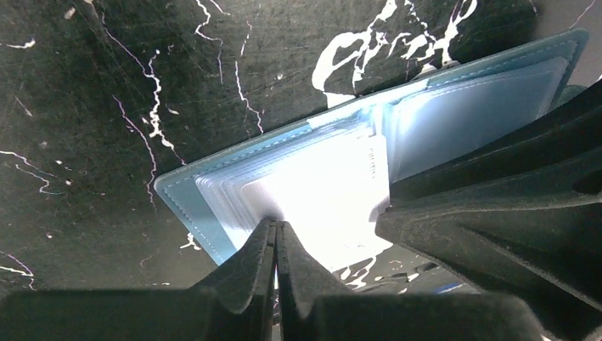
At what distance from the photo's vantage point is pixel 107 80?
0.092 metres

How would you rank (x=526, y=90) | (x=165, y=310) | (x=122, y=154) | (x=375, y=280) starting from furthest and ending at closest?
(x=375, y=280)
(x=526, y=90)
(x=122, y=154)
(x=165, y=310)

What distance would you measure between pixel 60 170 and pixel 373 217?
122mm

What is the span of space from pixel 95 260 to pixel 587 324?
0.180 metres

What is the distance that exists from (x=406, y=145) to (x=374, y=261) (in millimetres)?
126

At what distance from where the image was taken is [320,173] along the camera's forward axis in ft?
0.454

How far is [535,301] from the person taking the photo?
0.138 meters

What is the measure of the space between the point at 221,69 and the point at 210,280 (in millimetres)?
57

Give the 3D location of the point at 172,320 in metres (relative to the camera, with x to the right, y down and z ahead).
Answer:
(-0.011, 0.013, 0.030)

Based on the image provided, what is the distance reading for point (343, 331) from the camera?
0.031 m

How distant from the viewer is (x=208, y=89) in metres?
0.105

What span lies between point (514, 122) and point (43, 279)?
7.98 inches

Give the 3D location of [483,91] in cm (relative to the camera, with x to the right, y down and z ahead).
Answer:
(6.7, -2.9, 13.9)

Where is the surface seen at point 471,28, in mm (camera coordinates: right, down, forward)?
(56, -47, 125)

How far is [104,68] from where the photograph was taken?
90mm

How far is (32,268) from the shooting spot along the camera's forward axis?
13.3 cm

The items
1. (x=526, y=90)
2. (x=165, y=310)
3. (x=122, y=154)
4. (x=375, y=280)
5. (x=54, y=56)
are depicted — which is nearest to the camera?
(x=165, y=310)

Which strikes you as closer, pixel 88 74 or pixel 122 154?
pixel 88 74

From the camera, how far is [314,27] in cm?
10.4

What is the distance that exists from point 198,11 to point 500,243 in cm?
12.3

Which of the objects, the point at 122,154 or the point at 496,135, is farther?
the point at 496,135

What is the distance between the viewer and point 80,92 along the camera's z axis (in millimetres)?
91
